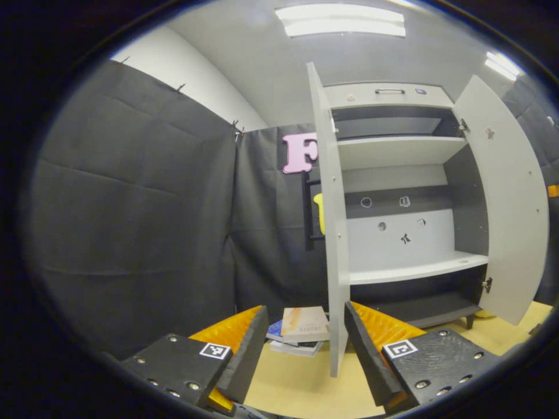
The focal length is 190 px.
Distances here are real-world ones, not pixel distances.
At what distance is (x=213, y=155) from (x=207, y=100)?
3.441 ft

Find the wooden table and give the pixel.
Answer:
(290, 378)

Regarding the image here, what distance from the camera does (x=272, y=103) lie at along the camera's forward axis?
2.471 metres

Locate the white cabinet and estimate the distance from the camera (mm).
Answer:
(395, 93), 466 mm

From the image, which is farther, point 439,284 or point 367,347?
point 439,284

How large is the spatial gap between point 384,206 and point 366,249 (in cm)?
21.6

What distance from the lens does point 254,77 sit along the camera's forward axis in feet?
6.149

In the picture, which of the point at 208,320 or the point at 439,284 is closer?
the point at 439,284

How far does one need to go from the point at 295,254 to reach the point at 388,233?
1.717 ft

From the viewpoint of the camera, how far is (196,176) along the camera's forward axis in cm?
94.0

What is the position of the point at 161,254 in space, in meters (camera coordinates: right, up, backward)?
(-0.519, -0.211, -0.668)

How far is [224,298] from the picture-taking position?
90.7 cm

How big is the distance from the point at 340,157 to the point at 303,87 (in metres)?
2.233

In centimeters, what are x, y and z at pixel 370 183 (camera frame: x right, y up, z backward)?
(38.2, 13.1, -71.8)

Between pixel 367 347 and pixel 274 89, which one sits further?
pixel 274 89

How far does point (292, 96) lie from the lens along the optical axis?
2.290 m

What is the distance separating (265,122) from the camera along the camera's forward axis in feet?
9.744

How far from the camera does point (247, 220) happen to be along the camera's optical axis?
109.9cm

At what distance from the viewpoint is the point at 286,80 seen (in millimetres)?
1950
